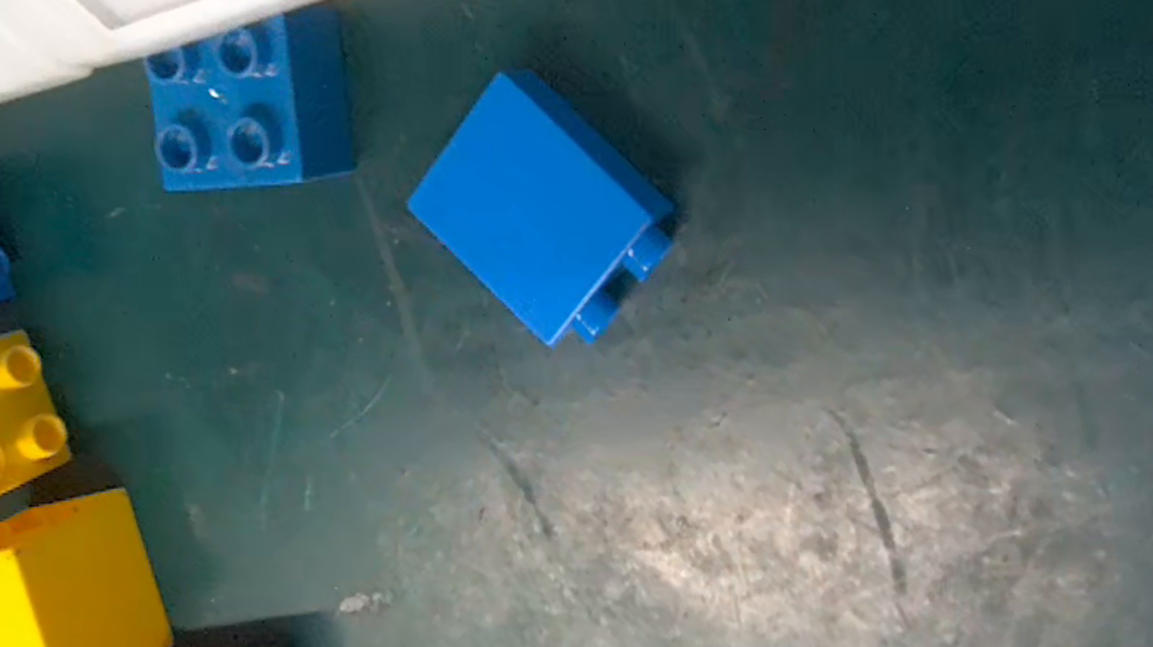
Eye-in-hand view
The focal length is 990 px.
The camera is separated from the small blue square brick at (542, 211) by 18.4 cm.
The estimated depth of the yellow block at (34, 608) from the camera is 20.8 cm.
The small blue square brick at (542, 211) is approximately 4.1 cm in width.
